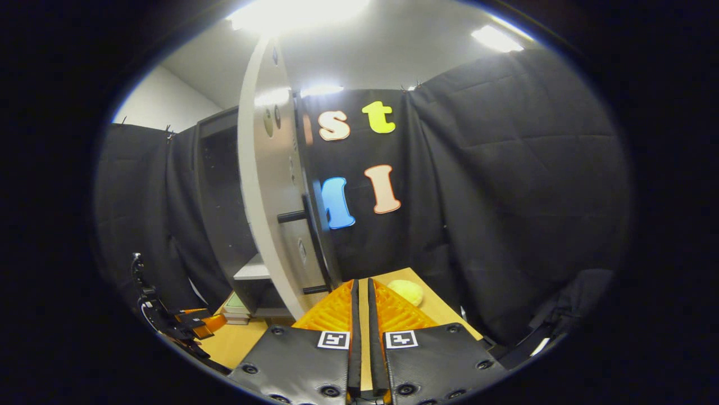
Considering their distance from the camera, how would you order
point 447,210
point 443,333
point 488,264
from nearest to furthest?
point 443,333, point 488,264, point 447,210

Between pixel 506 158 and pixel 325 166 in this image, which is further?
pixel 325 166

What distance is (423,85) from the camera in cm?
85.8

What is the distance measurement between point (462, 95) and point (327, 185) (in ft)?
3.028

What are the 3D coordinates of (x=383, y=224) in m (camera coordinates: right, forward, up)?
(0.132, 1.025, -0.114)

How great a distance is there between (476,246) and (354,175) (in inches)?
31.08

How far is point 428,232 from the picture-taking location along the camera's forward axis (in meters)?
1.007

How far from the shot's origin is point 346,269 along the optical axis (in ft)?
3.221

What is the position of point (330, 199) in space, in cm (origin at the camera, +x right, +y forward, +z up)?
(-15.8, 93.0, 4.4)

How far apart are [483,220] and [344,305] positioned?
2.821 ft

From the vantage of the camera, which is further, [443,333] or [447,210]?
[447,210]

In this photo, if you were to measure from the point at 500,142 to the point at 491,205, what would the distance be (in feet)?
1.068

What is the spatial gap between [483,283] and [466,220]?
0.407 metres

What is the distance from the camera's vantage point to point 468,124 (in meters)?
0.677

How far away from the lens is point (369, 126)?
3.288ft

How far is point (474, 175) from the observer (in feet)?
2.377

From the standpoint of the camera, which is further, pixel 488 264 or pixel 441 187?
pixel 441 187

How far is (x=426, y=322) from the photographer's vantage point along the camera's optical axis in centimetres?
6.7

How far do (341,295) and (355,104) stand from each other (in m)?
1.187

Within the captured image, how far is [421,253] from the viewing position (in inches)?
41.29

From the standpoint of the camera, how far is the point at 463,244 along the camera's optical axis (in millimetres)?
827

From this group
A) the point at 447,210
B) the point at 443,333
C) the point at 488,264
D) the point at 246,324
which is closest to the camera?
the point at 443,333

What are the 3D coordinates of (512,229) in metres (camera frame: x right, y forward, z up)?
(0.665, 0.572, -0.114)
